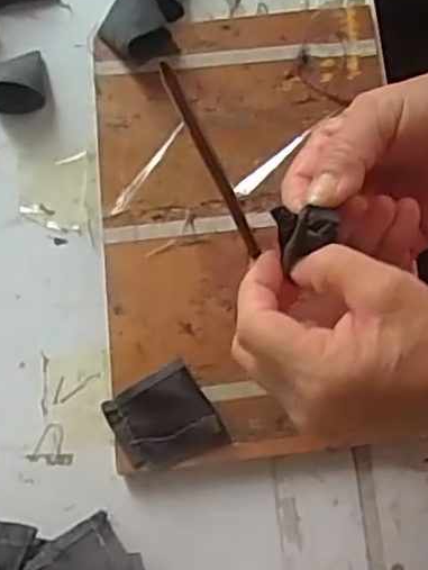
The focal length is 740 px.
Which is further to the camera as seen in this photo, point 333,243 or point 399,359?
point 333,243

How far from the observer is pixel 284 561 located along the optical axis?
41.2cm

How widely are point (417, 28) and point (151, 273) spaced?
822mm

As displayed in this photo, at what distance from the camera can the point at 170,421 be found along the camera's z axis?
0.421 meters

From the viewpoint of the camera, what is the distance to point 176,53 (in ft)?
1.543

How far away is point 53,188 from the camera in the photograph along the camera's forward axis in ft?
1.569

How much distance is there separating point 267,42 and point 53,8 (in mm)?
145

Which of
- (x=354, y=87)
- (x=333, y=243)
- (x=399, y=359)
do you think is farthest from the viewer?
(x=354, y=87)

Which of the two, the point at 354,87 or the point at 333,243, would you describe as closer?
the point at 333,243

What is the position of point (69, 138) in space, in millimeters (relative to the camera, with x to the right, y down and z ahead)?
(-89, -92, 483)

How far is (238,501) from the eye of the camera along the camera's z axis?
16.40 inches

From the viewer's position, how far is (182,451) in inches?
16.54

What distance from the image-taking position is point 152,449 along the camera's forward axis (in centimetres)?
42.2

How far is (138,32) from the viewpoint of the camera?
0.449m

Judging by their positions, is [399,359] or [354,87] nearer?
[399,359]

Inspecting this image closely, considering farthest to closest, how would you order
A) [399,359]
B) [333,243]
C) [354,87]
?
1. [354,87]
2. [333,243]
3. [399,359]

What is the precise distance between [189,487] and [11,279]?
0.166 metres

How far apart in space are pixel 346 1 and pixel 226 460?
11.72 inches

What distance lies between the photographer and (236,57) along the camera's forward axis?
46.8cm

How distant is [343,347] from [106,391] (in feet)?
0.703

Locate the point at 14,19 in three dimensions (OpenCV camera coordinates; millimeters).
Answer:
(-127, -173, 502)

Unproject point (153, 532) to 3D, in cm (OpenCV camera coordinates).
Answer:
(-3.2, 13.7, 41.8)

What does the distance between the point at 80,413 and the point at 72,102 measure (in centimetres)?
19.5
